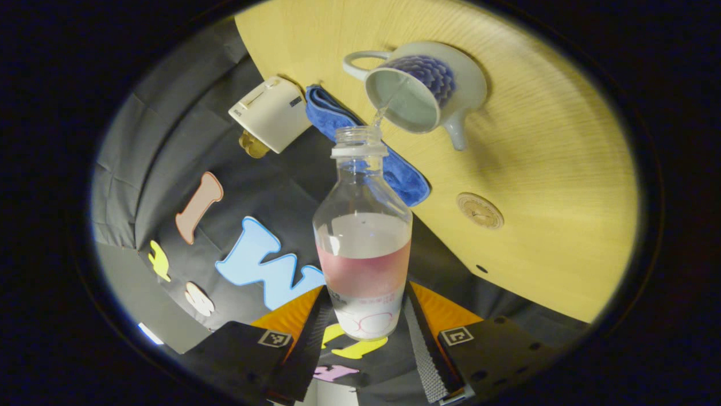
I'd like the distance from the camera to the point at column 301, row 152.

About 55.7cm.

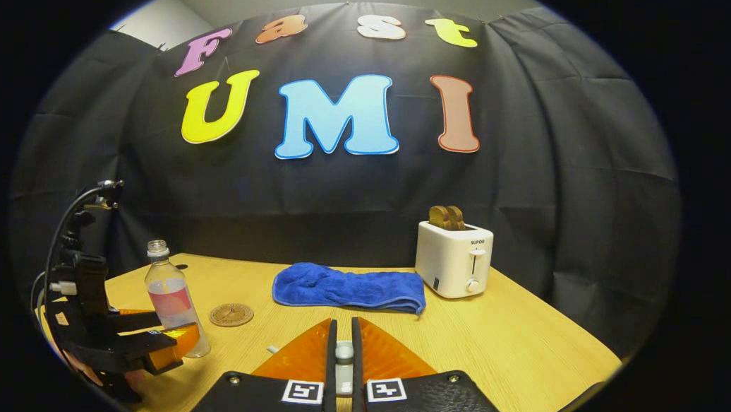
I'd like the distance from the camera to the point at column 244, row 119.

About 60.2cm.

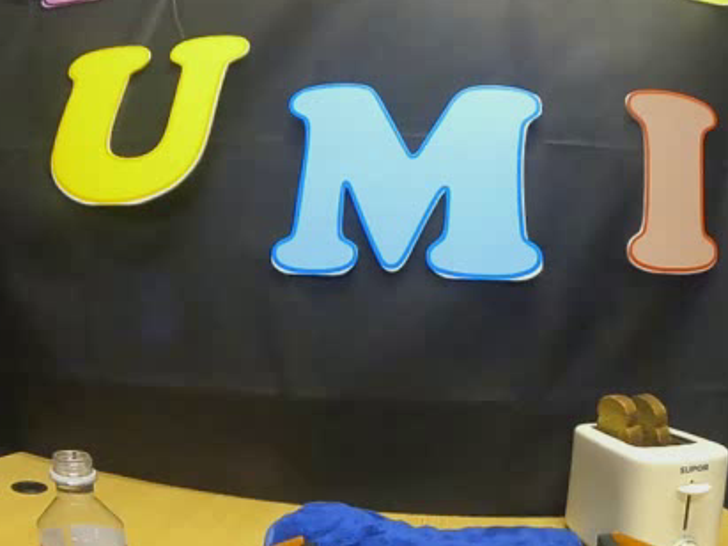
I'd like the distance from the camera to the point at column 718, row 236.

About 69.2cm.

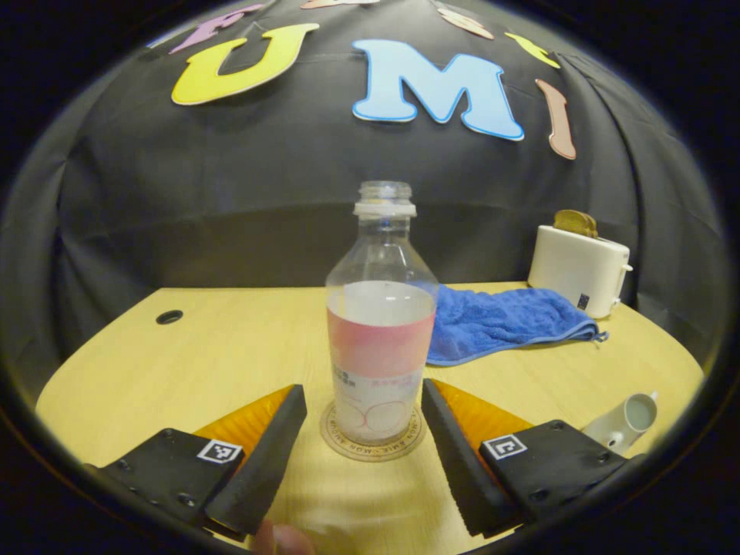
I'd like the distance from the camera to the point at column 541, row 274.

About 46.6cm.

